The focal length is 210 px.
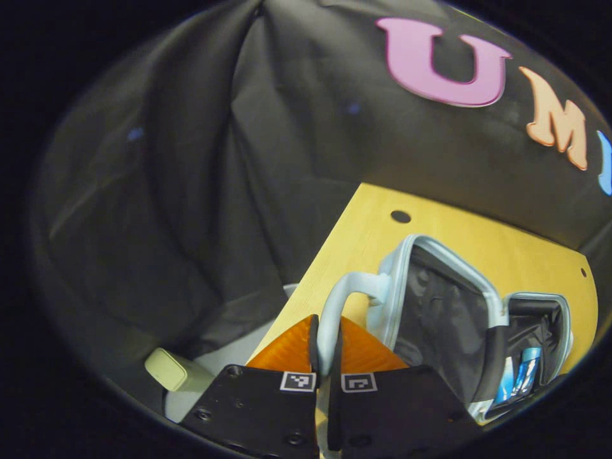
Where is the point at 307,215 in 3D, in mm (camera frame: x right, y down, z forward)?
(5, -57, 717)

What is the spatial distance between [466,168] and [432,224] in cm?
20.1

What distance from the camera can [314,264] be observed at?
364 millimetres

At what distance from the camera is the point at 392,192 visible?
55.5cm

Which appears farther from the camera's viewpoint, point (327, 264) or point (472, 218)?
point (472, 218)

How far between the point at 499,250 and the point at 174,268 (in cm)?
88.4

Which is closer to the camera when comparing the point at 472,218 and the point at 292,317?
the point at 292,317

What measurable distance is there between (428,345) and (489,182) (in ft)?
1.618

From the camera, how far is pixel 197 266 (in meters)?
0.565

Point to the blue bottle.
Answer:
[523,380]

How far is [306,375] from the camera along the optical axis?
2.47 inches

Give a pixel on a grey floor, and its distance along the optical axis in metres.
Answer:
(231,349), 0.684 metres

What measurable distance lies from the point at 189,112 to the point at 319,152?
389 mm

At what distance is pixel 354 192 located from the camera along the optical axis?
0.625 meters

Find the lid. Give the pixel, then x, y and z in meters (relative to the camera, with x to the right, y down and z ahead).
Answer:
(433, 312), at (0.177, 0.135, 0.225)

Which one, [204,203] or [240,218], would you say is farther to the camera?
[240,218]

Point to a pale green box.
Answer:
(169, 370)

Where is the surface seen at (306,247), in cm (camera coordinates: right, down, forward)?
(0.1, 8.4, 82.8)

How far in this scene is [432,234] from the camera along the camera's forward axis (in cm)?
41.1

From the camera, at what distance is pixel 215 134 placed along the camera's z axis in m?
0.454

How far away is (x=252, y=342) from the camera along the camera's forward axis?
72.1cm
